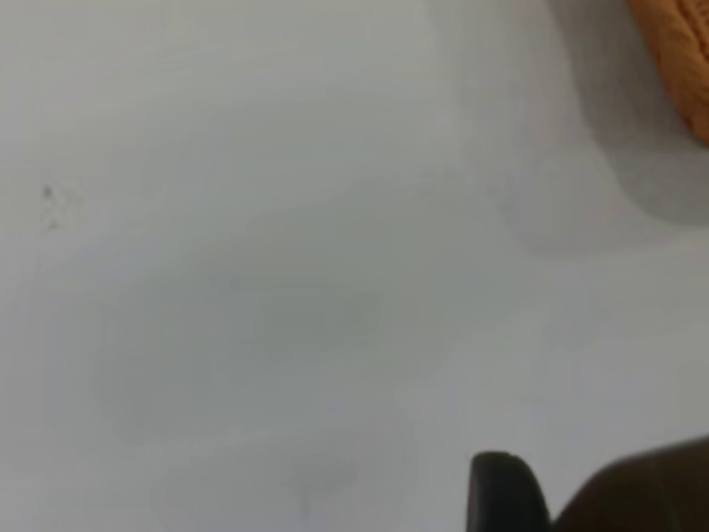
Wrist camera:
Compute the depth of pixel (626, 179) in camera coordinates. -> Approximately 44.3 centimetres.
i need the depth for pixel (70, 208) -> Close to 45.6 centimetres.
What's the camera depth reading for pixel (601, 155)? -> Estimated at 44.9 centimetres.
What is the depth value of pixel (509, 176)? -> Looks like 44.8 centimetres.
